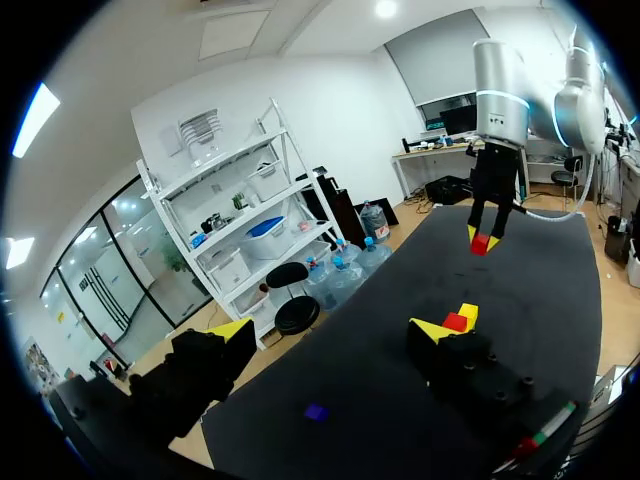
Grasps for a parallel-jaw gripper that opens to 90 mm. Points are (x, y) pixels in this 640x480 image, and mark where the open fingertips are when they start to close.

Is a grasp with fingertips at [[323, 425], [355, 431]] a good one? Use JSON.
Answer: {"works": false, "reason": "misses"}

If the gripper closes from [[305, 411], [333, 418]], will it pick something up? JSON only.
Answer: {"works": true}

